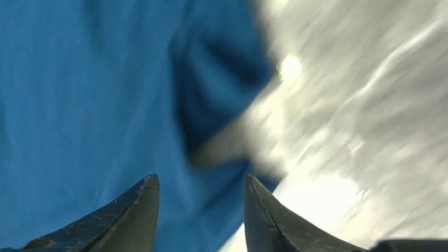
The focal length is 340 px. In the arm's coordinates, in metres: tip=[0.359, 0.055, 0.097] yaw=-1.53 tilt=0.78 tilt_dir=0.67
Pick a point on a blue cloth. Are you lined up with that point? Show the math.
Blue cloth: pixel (91, 59)
Going straight down, the gripper lands at: (271, 140)
Offset right in the picture ≈ -0.158 m
Offset up in the picture ≈ 0.050 m
Picture right, in the arm's axes = (cos(yaw), sin(yaw)) = (cos(-1.53), sin(-1.53)) = (0.041, -0.999)
Picture up, in the arm's axes = (-sin(yaw), cos(yaw)) = (0.999, 0.041)
Move = offset right × picture right + offset up × picture up = -0.158 × (0.041, -0.999) + 0.050 × (0.999, 0.041) = (0.043, 0.160) m
Goal = tip + move = (0.359, 0.055) + (0.043, 0.160) = (0.402, 0.215) m
Length of the move = √(0.043² + 0.160²) = 0.166 m
Lined up (within 0.02 m)? 0.166 ≥ 0.02, so no
